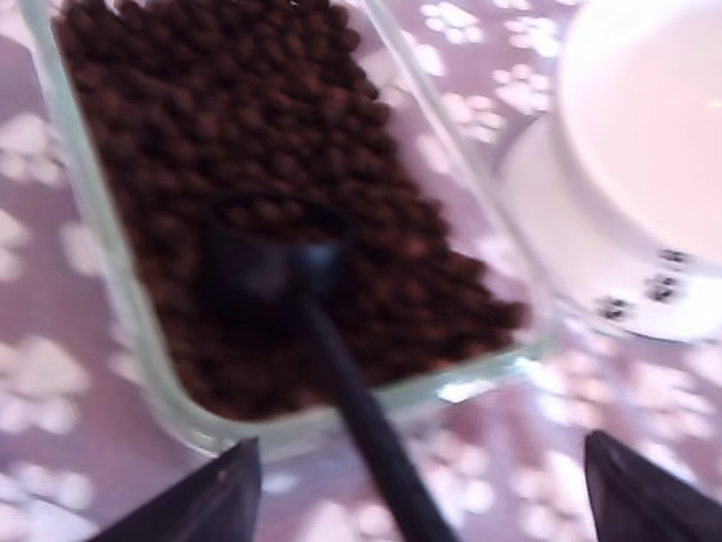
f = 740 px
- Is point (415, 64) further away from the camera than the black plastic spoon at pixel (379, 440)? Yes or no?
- Yes.
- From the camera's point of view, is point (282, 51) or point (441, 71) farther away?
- Point (441, 71).
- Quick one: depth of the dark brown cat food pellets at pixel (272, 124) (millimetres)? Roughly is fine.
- Around 255 mm.
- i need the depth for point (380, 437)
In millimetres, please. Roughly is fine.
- Around 151 mm.
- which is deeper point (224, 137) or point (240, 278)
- Point (224, 137).
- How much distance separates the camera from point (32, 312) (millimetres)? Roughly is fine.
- Around 239 mm.
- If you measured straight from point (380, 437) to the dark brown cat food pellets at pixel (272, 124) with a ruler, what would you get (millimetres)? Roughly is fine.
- Around 138 mm.
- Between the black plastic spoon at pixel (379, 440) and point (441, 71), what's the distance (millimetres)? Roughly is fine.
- Around 250 mm.
